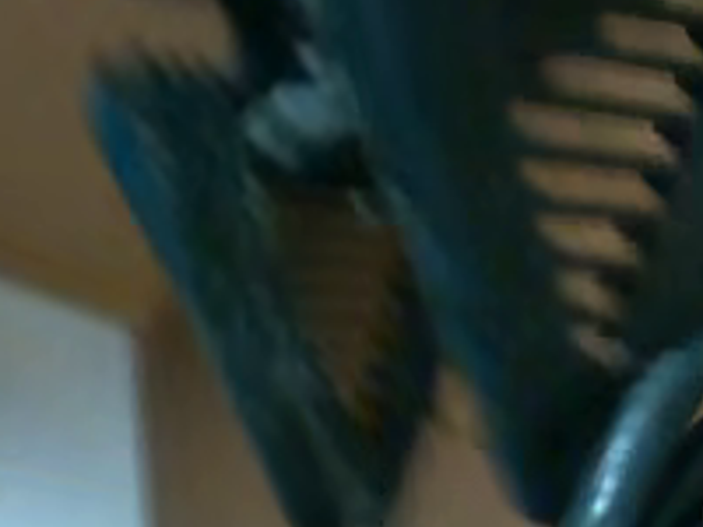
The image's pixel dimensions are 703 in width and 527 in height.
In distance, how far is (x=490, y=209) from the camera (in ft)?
0.319

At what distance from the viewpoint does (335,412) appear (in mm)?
171

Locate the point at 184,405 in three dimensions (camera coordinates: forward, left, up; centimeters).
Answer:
(93.9, 12.8, -11.5)

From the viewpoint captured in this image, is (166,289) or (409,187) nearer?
(409,187)

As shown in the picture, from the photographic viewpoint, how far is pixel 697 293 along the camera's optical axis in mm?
104

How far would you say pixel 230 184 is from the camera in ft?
0.582

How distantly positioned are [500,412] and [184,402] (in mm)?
860

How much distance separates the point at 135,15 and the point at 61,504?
0.355 meters

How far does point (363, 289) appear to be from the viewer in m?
0.179

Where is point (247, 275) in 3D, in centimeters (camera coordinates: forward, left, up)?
(17.3, 1.4, -0.2)

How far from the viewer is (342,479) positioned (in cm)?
16.8

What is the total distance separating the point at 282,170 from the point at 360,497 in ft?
0.166

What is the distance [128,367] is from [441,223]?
0.966 metres

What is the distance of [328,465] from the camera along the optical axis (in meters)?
0.168

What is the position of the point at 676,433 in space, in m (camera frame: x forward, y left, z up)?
(0.094, -0.028, -0.014)

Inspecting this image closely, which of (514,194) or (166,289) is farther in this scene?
(166,289)

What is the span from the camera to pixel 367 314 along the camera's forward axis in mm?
178

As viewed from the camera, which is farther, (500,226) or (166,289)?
(166,289)

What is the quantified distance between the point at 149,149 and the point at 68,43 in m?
0.748

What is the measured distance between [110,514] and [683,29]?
843 millimetres

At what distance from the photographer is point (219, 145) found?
7.04 inches
